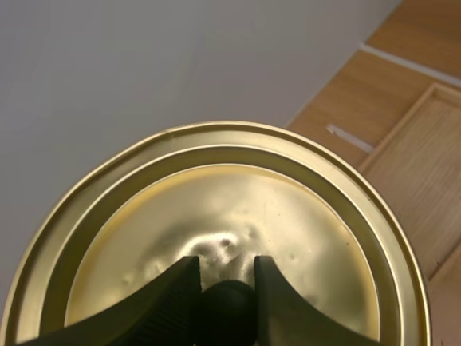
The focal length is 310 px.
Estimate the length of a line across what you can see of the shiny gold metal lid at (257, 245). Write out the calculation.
Actual span ≈ 15.6 cm
Opposite edges: (42, 226), (416, 259)
Span in pixels = √((416 - 42)² + (259 - 226)²) = 375 px
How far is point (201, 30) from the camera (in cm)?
30.7
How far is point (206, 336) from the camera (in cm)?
11.1
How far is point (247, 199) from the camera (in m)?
0.145
